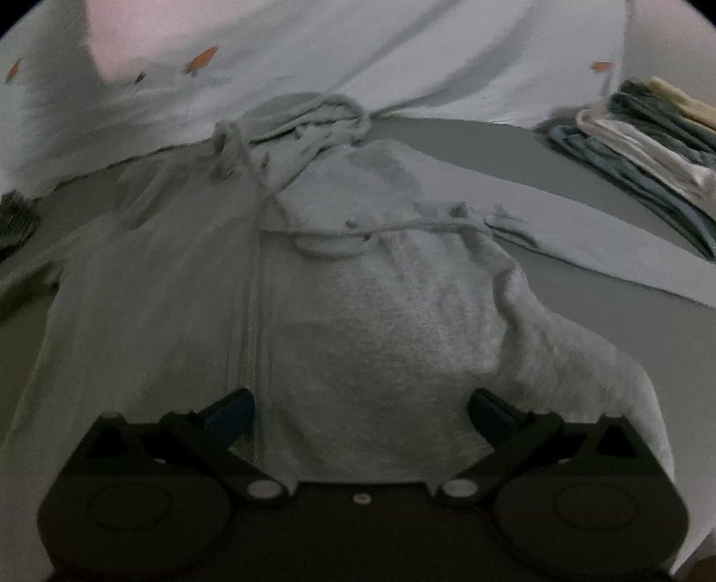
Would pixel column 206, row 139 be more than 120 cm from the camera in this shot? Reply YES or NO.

NO

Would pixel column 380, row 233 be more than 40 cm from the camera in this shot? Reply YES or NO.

NO

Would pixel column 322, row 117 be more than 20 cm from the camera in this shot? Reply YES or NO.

YES

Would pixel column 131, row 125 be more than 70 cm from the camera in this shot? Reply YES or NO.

NO

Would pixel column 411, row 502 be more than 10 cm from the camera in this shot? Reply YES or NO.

NO

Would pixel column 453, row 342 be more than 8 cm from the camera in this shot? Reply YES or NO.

YES

